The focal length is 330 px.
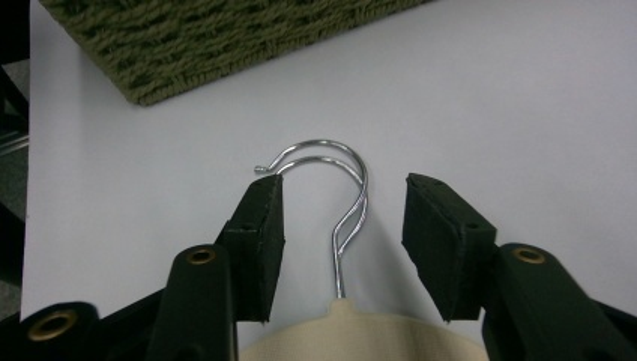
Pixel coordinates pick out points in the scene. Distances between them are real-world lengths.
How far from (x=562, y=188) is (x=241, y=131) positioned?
14.9cm

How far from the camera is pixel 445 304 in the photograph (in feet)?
0.248

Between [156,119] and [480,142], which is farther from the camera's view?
[156,119]

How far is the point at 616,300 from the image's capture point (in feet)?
0.372

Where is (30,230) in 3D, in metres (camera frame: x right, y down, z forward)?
(-0.137, 0.024, 0.155)

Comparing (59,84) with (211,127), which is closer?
(211,127)

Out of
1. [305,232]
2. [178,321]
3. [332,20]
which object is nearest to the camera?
[178,321]

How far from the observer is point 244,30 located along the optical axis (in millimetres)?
167

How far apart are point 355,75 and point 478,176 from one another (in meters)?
0.083

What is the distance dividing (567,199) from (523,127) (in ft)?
0.124

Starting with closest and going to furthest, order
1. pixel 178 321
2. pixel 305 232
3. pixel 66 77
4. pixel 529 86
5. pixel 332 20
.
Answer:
pixel 178 321 < pixel 305 232 < pixel 529 86 < pixel 332 20 < pixel 66 77

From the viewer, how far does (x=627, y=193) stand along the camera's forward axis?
0.131m

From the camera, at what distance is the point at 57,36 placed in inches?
8.99

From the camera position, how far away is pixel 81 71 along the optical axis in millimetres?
207

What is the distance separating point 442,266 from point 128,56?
16.6 centimetres

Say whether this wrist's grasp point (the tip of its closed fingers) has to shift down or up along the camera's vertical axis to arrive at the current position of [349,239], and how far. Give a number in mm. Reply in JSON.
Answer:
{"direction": "down", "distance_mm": 18}

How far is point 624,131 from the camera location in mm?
144

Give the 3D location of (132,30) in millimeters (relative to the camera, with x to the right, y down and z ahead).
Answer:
(-85, -68, 149)

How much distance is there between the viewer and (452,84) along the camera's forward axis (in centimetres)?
16.8

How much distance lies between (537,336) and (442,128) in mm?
121

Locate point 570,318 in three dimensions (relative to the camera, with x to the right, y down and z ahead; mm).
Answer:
(39, 21, 50)

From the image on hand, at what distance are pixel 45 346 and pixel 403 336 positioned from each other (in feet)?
0.265

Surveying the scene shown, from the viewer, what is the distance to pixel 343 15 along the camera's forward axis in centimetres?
18.4

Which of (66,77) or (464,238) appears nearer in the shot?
(464,238)

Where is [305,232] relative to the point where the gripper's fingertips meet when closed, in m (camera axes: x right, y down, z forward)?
(-0.014, 0.016, 0.027)

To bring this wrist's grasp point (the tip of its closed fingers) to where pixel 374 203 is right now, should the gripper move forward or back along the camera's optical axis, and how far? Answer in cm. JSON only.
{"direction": "forward", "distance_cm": 3.0}

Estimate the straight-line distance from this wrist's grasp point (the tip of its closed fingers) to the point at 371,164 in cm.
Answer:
4.4
